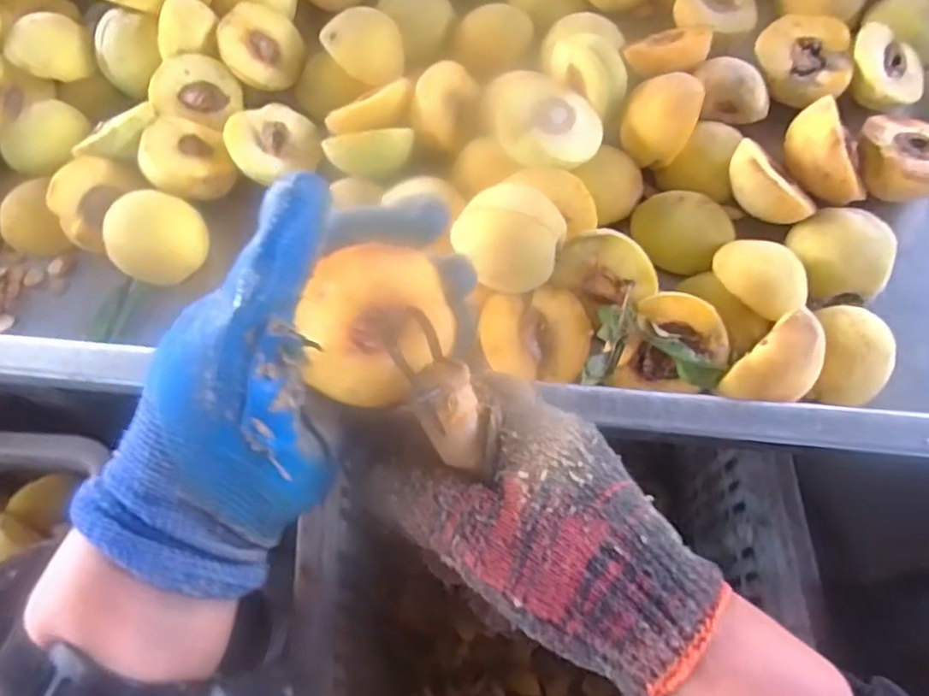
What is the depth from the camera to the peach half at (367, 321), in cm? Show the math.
Edges: (375, 242), (375, 407)
Real size across the view: about 6.7 cm
Size in the image = 407 - 242 = 165 px
Focal length: about 680 px
Distance = focal length * real size / size in the image = 680 * 6.7 / 165 = 27.6 cm
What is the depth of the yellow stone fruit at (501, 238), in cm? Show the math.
Edges: (449, 234), (566, 234)
Real size across the view: about 6.4 cm
Size in the image = 566 - 449 = 117 px
Distance = focal length * real size / size in the image = 680 * 6.4 / 117 = 37.2 cm
